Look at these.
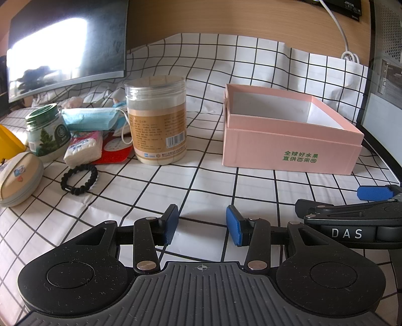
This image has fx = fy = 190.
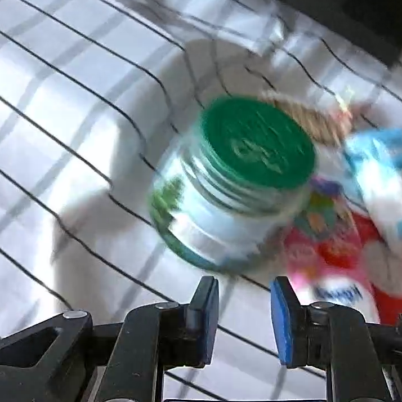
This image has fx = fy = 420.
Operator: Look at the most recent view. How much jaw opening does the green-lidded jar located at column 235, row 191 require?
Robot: 9.4 cm
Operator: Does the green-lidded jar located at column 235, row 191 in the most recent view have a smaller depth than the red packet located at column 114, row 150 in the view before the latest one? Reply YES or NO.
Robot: YES
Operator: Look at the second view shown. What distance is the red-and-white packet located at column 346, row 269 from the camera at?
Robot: 24.0 cm
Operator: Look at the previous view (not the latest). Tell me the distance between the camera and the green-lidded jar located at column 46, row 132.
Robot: 20.1 cm
